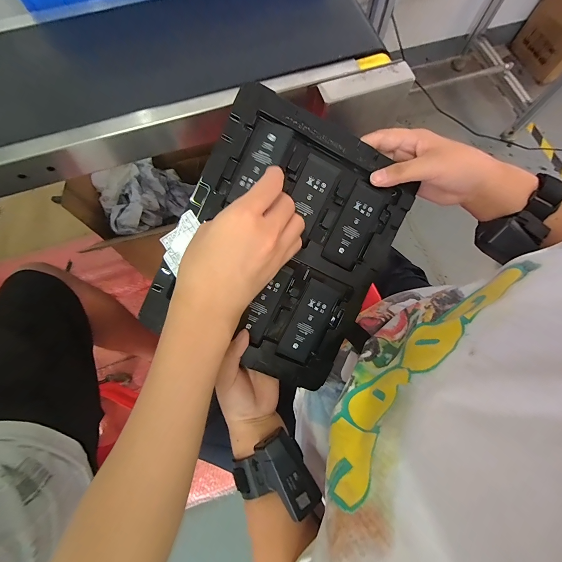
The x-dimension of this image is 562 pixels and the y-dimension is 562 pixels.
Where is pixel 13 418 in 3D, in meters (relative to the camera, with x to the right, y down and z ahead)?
(-0.397, 0.204, 0.414)

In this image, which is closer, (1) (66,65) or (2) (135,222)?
(1) (66,65)

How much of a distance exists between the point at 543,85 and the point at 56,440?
2.30 metres

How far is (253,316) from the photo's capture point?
12.20 inches

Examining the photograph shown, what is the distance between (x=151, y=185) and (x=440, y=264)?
1.06 metres

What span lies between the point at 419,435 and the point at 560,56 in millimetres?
1990

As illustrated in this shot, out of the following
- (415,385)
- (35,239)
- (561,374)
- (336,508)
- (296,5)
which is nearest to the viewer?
(561,374)

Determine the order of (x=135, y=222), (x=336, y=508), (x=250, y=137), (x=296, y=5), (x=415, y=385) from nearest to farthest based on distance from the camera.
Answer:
(x=336, y=508) → (x=415, y=385) → (x=250, y=137) → (x=296, y=5) → (x=135, y=222)

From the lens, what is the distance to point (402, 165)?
0.943 ft

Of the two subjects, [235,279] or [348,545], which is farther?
[235,279]

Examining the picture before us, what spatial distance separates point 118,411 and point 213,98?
3.318 feet

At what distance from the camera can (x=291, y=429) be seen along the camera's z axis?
1.255 ft

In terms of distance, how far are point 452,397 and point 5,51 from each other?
2.730 ft

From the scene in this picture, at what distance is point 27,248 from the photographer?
3.985ft

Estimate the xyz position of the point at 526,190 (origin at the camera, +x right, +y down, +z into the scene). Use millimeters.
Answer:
(242, -89, 275)

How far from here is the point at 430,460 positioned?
15.1 centimetres

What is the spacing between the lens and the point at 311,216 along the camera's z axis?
0.31 metres

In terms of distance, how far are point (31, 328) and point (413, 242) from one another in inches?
47.14

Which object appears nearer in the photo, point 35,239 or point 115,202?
point 115,202

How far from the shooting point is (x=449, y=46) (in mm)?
1391

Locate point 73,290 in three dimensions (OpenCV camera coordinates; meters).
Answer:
(-0.462, 0.022, 0.621)

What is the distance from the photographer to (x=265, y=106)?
0.937 feet

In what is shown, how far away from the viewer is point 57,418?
443 mm
